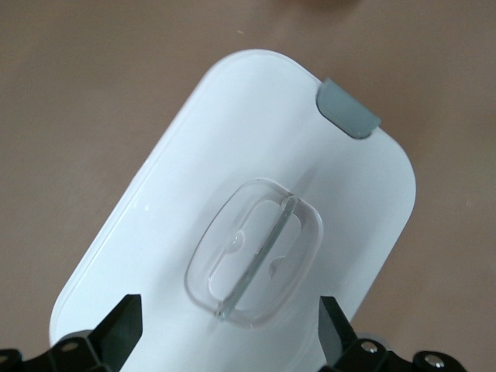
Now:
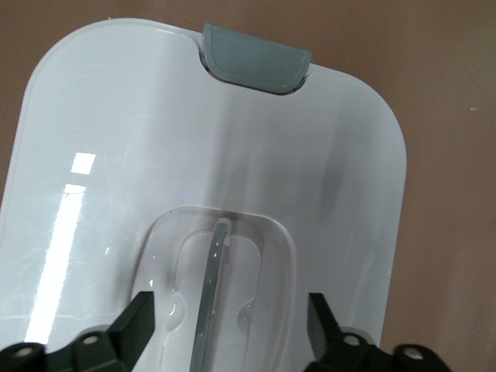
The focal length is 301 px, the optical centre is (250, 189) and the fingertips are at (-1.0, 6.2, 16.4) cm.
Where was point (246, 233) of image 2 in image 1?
[296, 213]
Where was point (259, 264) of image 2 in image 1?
[297, 236]
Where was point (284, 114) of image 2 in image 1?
[350, 150]
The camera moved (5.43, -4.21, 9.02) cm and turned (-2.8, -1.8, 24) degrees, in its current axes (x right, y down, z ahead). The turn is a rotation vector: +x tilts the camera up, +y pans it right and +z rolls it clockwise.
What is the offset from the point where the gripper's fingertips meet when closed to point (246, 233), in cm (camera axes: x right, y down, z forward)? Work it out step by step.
In image 1: (296, 213)
Lens distortion: small
Corrected for the turn = (296, 213) rotated by (2.8, 1.8, -24) degrees = (308, 176)
Disparity in x = 308 - 246 = 62 px
Pixels from centre = 308 - 250 = 58 px
Depth = (focal length * move right - pixels from centre * move ahead) / disparity = (301 * 5.43 - 58 * 9.02) / 62 = (1634.43 - 523.16) / 62 = 1111.27 / 62 = 17.9 cm
Right of the camera = (x - centre x) * depth / focal length = (246 - 250) * 17.9 / 301 = -0.2 cm
Down from the camera = (y - centre y) * depth / focal length = (233 - 189) * 17.9 / 301 = 2.6 cm
Offset = (right, down, depth) - fingertips = (-0.2, 2.6, 17.9) - (-1.0, 6.2, 16.4) = (0.8, -3.6, 1.5) cm
Between the fingers? no
